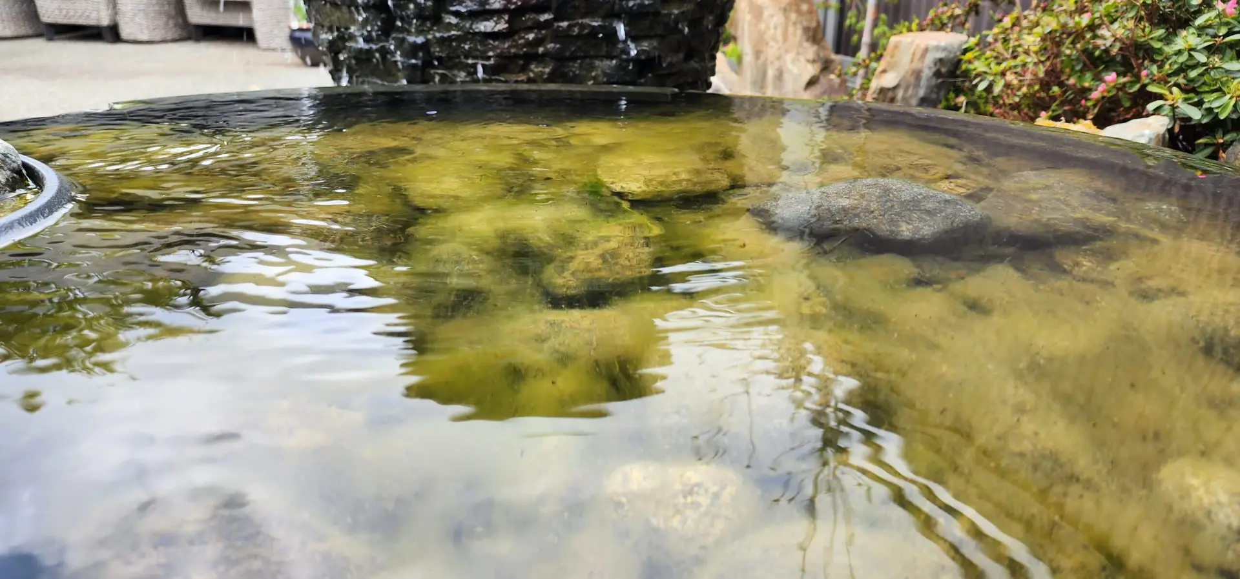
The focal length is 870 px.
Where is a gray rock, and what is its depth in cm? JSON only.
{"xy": [878, 216], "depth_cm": 99.0}
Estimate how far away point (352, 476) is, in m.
0.578
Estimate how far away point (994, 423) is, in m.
0.627
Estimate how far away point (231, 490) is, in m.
0.563
